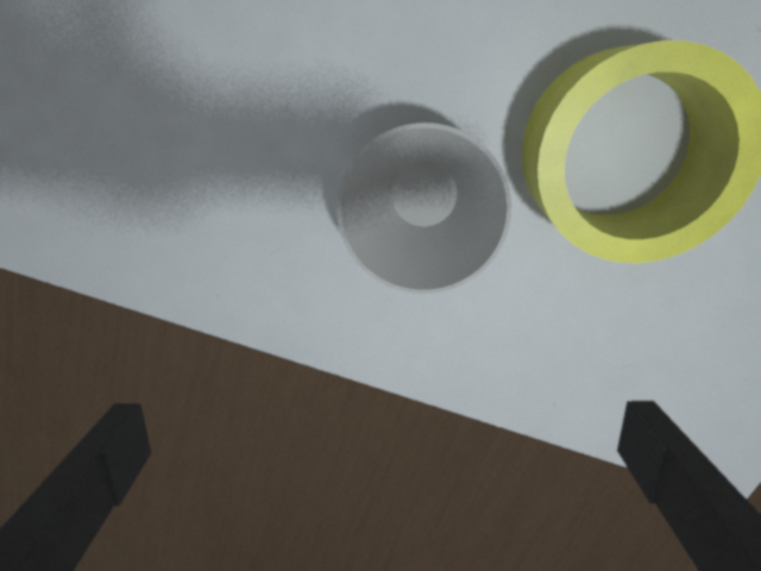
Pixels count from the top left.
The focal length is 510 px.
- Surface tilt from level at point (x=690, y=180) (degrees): 90
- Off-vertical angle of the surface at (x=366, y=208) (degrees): 27
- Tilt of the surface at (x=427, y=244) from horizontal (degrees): 62
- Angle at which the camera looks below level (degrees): 67
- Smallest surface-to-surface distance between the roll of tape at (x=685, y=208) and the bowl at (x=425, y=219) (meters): 0.013
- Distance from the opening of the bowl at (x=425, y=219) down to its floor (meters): 0.044
